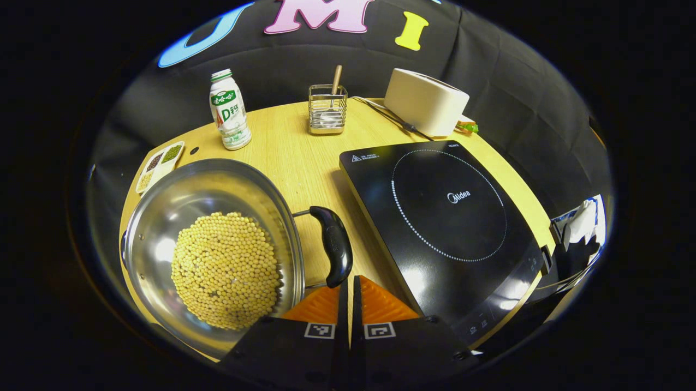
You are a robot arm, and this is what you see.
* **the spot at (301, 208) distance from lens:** 0.236 meters.
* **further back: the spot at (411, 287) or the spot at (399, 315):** The spot at (411, 287).
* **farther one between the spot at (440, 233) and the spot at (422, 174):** The spot at (422, 174).
